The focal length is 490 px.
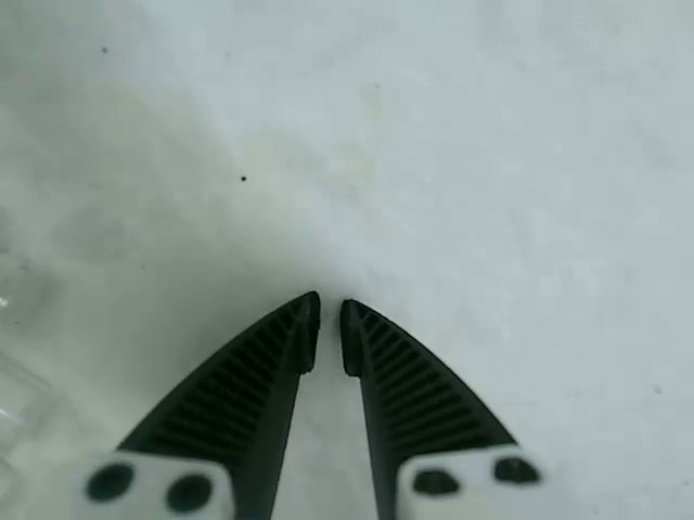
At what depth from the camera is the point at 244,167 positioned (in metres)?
0.12

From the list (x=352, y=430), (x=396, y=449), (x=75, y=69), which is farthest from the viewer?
(x=352, y=430)

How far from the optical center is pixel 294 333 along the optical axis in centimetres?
11.5

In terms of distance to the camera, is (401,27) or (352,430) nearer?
(401,27)

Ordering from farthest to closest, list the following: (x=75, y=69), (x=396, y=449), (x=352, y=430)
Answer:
(x=352, y=430) > (x=75, y=69) > (x=396, y=449)

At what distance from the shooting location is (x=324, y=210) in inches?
5.05

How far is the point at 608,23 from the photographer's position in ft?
0.37

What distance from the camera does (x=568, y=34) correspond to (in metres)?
0.11

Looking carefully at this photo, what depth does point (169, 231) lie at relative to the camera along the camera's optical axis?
0.428 ft

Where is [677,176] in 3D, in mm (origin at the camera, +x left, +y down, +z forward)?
(-80, -21, 123)

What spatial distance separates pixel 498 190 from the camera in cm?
12.5

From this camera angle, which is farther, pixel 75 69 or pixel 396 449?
pixel 75 69

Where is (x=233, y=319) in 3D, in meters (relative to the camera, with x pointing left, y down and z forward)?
(0.035, 0.017, 0.139)

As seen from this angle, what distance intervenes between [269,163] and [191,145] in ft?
0.07

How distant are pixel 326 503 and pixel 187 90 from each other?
13.2 cm

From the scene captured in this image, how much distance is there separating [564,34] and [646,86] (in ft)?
0.08

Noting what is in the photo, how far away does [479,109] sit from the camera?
119 mm

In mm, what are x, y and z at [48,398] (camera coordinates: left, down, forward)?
(93, 41, 147)

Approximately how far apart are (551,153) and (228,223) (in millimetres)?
85

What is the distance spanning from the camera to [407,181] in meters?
0.12

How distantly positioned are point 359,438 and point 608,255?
0.298 ft

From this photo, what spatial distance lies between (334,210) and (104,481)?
7.8cm
